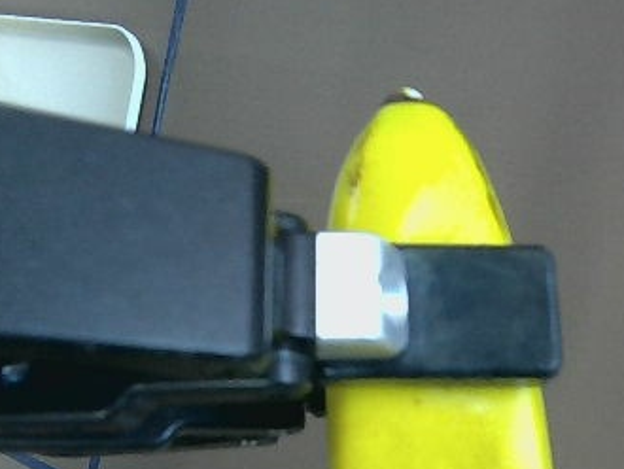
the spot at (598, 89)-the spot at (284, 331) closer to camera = spot at (284, 331)
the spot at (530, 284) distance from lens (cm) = 12.7
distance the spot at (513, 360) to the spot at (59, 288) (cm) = 6.3
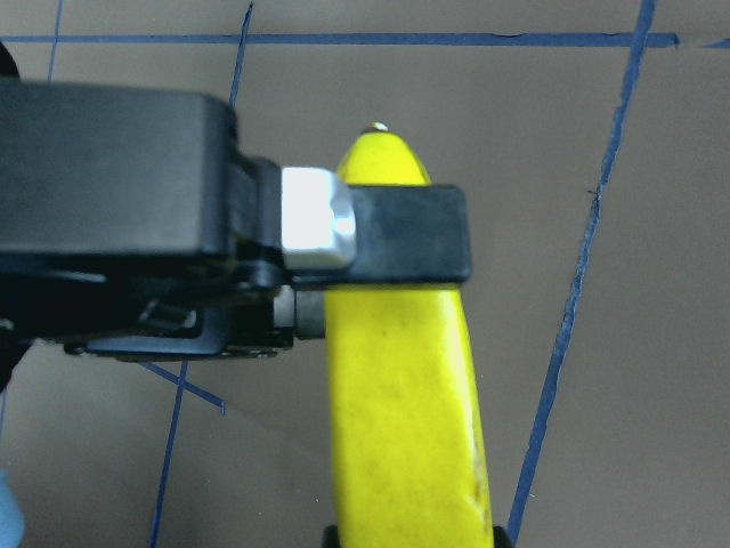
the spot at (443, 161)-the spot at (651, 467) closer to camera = spot at (651, 467)
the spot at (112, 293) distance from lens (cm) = 9.7
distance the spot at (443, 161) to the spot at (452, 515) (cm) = 36.8
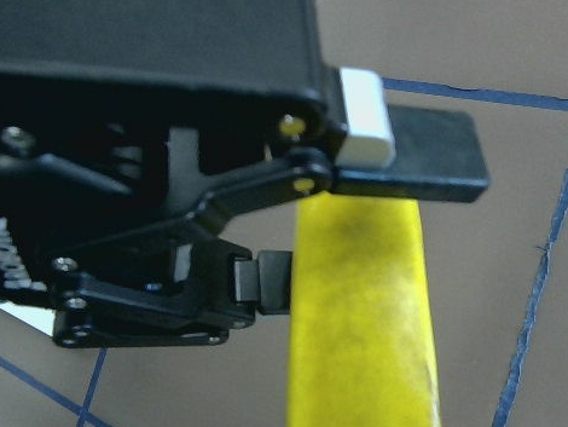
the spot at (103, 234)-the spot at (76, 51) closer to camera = spot at (76, 51)
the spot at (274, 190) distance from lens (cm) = 12.4
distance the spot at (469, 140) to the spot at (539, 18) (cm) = 36.3
